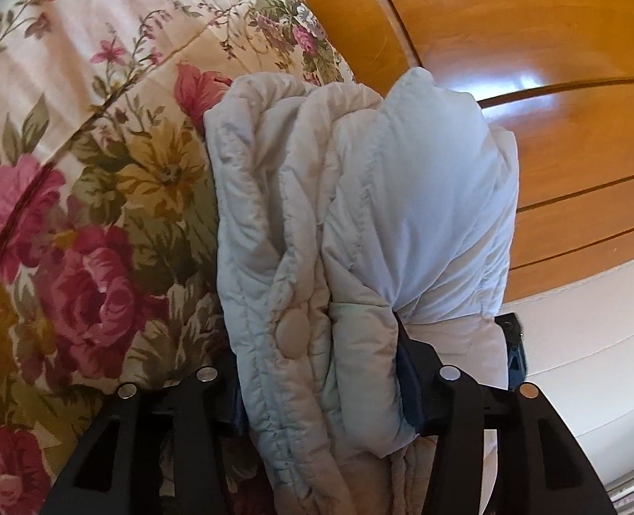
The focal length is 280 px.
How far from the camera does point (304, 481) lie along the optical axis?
7.7cm

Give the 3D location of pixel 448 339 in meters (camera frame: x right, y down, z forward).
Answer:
(0.062, 0.040, 0.119)

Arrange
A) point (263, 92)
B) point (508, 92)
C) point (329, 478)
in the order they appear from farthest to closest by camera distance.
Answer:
point (508, 92), point (263, 92), point (329, 478)

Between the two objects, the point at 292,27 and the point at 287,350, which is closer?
the point at 287,350

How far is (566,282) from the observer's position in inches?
39.96

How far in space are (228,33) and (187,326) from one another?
7.59 inches

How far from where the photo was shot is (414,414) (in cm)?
7.3

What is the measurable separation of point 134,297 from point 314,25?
0.404 m

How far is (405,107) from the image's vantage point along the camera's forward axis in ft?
0.310

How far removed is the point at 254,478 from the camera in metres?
0.084

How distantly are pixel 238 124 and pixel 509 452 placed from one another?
0.467 feet

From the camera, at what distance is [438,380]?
76mm

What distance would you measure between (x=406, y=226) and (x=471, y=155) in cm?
3.9

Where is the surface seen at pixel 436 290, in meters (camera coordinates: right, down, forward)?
(0.053, 0.015, 0.116)

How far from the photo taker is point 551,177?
541mm

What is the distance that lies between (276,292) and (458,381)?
0.211ft

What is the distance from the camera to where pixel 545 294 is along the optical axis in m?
1.098

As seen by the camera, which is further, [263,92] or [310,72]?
[310,72]

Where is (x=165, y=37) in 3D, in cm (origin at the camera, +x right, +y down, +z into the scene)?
(-7.9, -11.2, 9.4)

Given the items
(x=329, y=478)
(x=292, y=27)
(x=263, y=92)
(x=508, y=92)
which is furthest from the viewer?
(x=508, y=92)

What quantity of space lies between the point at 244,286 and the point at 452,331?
0.320ft

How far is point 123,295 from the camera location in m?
0.067

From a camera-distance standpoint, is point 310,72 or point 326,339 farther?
point 310,72
